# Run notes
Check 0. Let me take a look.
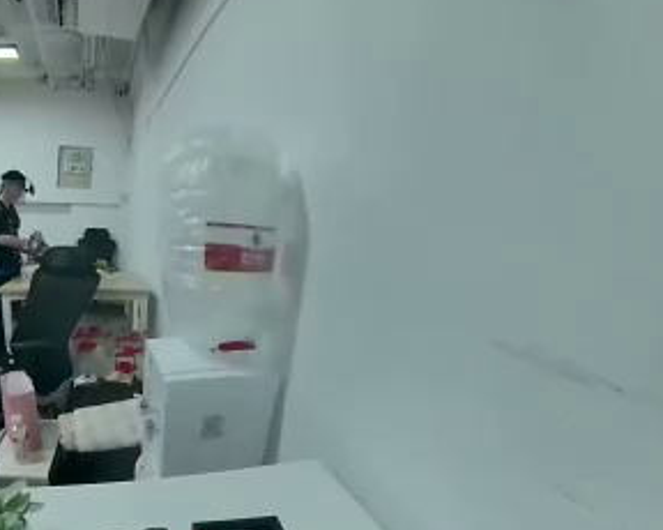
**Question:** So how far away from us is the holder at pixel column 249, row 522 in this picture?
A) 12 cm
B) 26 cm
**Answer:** B)

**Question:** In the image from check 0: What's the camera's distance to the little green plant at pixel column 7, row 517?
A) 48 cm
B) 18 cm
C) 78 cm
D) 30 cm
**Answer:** B)

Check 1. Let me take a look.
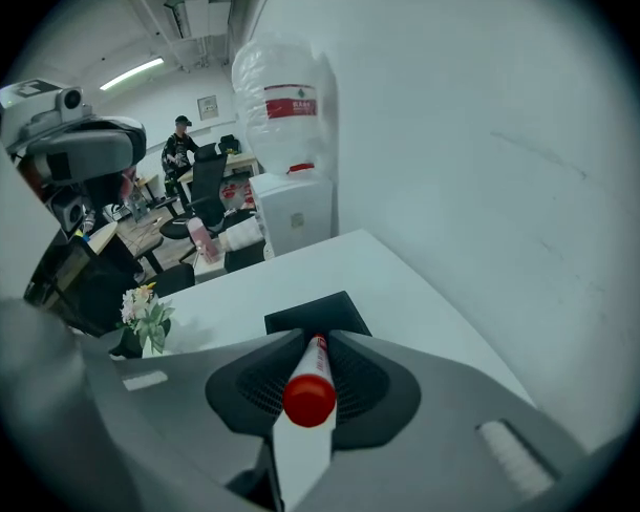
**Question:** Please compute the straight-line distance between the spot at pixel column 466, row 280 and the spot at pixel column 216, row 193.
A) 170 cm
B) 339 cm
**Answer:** A)

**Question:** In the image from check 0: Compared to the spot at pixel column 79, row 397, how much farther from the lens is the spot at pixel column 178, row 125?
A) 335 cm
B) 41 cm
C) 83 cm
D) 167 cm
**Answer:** C)

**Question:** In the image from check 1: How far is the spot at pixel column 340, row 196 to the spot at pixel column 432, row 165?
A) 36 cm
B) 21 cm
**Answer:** A)

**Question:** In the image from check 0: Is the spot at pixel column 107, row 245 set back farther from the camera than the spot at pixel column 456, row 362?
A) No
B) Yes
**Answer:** B)

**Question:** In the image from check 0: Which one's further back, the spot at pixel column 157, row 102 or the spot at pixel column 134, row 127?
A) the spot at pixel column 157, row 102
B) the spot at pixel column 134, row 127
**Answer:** B)

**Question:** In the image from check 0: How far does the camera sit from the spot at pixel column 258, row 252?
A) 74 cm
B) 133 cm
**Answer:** A)

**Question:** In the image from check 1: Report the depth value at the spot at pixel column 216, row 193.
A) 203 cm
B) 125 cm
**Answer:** B)

